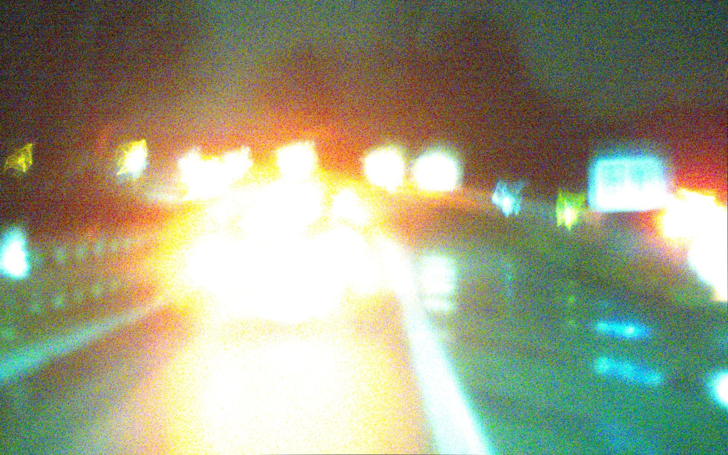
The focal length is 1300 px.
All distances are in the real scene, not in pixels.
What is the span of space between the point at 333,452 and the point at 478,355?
5.08 m

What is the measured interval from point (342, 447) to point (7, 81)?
965 inches

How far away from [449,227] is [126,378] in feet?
169

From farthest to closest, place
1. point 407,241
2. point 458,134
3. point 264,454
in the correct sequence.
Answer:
point 407,241
point 458,134
point 264,454

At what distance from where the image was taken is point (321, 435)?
8.57 meters

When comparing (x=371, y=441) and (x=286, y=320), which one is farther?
(x=286, y=320)

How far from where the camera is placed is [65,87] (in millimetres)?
30809

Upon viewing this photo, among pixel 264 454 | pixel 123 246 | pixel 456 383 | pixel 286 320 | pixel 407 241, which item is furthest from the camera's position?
pixel 407 241

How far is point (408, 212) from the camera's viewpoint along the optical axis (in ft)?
206

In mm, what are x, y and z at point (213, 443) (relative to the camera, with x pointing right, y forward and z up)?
(-952, 8364, -1414)

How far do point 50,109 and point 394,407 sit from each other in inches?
947

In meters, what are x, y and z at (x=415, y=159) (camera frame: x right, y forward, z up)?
(3.01, 72.01, 3.50)

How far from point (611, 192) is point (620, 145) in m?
1.19

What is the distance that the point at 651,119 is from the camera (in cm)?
3237

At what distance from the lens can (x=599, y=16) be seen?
32.4 metres

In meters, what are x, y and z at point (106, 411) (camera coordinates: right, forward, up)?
(-1.92, 9.76, -1.41)

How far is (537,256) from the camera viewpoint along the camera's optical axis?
3307 cm

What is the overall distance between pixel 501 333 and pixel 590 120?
18613 mm

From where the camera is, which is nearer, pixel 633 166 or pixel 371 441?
pixel 371 441

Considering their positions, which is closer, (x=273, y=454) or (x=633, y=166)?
(x=273, y=454)

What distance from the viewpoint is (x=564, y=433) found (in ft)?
28.6

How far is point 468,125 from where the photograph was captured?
62410 mm

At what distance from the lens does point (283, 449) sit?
26.8 ft
